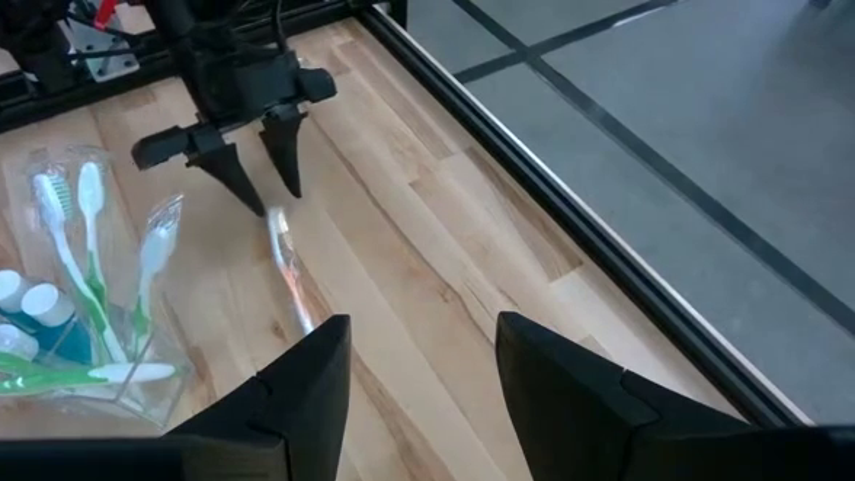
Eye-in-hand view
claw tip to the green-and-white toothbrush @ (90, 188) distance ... 10.3 in.
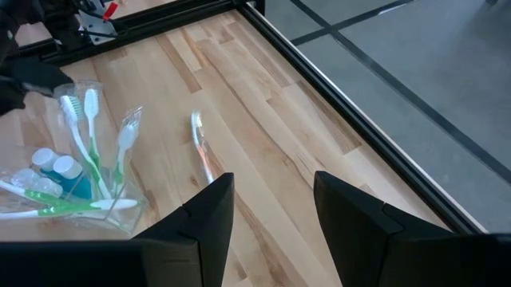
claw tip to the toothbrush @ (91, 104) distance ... 10.3 in.
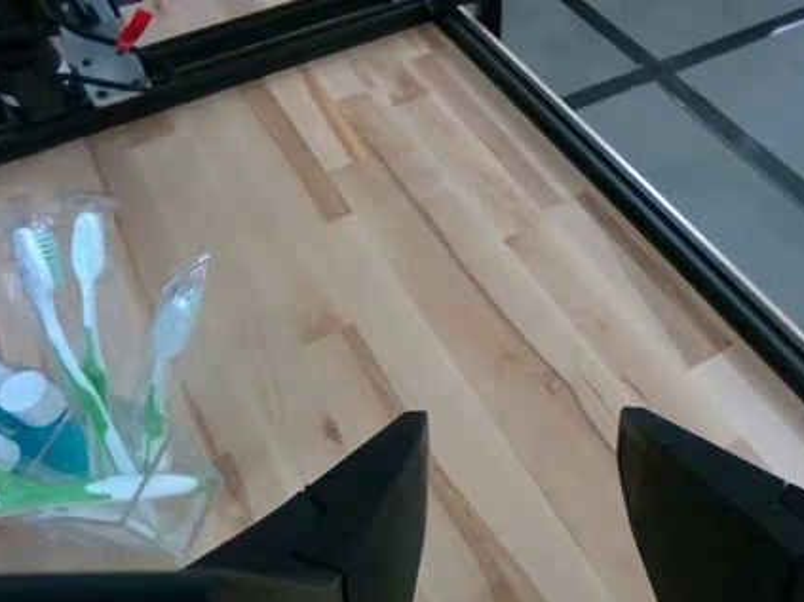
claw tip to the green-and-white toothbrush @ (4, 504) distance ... 11.0 in.
